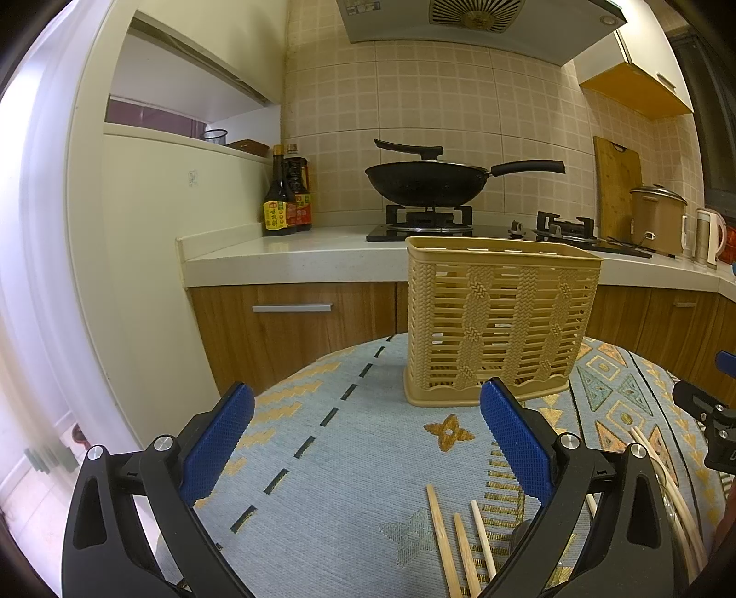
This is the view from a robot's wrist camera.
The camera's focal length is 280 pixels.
Am I right that the point at 334,430 is closer to the camera than the point at 519,85, or not? Write 1 for yes and 0 for no. 1
Depth reading at the point at 273,135? 861 mm.
Depth to the point at 605,264, please. 378 mm.
Which one is more distant from the lens: the point at 163,146 or the point at 415,249? The point at 163,146.
Estimate the true distance between the point at 605,264 and the point at 460,460. 454 mm.
I'm checking: the point at 460,460 further than 300 mm from the camera? Write 1 for yes and 0 for no. 0
